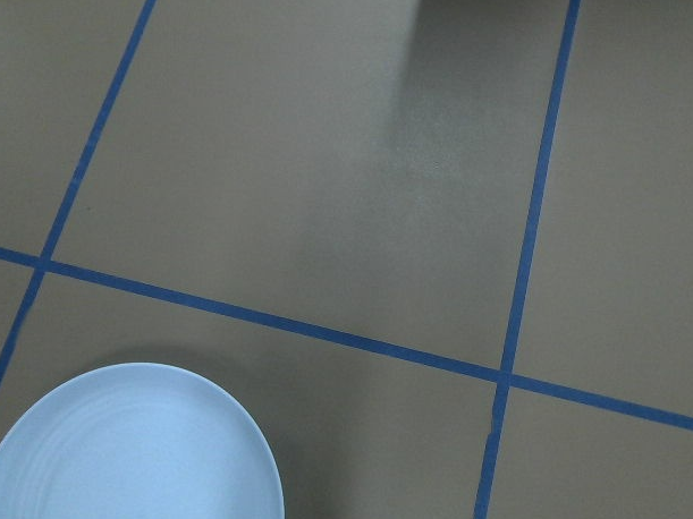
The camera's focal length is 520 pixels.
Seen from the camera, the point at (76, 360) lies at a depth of 17.2 in.
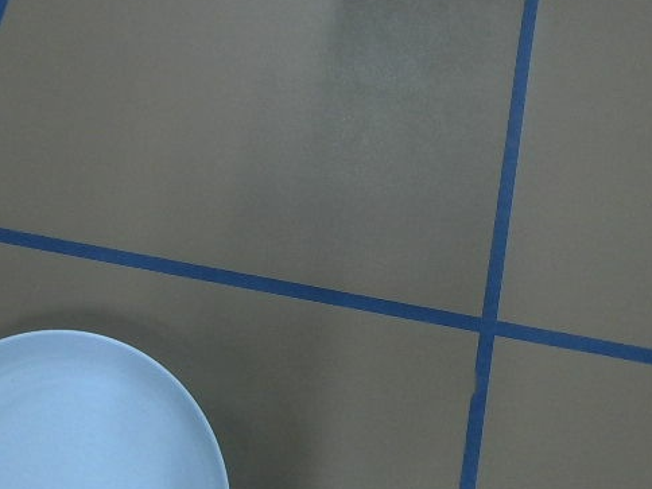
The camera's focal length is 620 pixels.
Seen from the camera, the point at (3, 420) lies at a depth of 16.0 in.
